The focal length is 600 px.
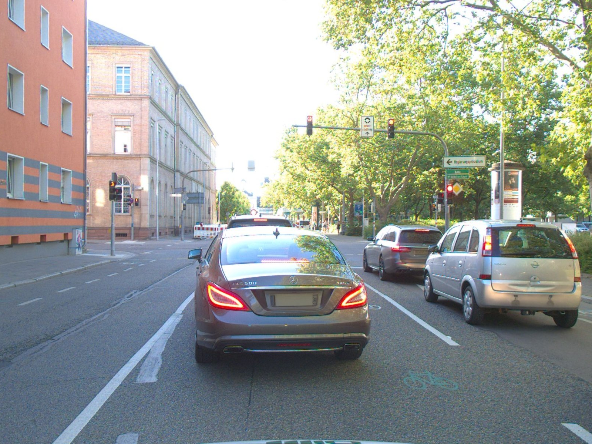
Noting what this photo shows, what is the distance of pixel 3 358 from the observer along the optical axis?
269 inches

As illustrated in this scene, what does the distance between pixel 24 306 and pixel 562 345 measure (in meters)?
8.97

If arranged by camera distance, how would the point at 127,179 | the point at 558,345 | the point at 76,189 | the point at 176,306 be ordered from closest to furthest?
the point at 558,345
the point at 176,306
the point at 76,189
the point at 127,179

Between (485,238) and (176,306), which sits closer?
(485,238)

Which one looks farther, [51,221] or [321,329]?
[51,221]

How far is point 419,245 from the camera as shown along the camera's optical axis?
15427 mm

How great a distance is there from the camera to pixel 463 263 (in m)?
9.97

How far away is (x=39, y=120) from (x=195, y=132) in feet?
158

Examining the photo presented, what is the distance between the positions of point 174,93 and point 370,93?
18.1 m

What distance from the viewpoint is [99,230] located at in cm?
4363

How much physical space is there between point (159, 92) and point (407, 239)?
3670 cm

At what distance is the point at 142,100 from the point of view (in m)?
43.8

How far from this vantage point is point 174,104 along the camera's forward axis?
183 ft

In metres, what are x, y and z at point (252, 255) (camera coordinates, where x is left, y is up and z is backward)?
(0.48, -0.35, -6.55)

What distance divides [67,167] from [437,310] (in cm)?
1871

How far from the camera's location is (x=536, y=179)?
49.7m

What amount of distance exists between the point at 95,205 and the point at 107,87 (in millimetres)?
8362

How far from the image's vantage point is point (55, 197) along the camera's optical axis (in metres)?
23.2

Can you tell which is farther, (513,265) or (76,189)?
(76,189)

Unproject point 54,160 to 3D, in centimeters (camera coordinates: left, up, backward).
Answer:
(942, 229, -2304)

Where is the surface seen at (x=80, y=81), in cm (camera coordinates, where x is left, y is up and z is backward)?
(953, 594, -2624)

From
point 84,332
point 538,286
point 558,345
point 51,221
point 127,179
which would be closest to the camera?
point 558,345

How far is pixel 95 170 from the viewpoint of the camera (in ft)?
143
